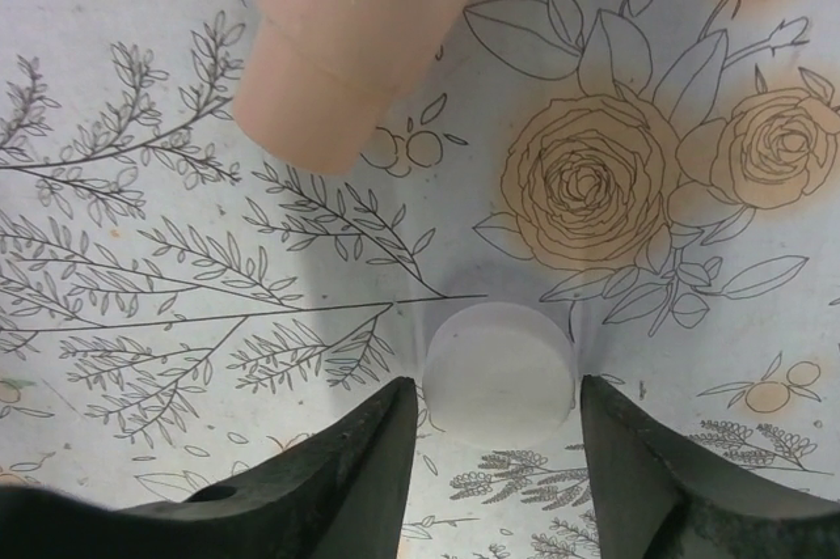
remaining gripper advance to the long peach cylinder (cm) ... 1.2
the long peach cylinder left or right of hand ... left
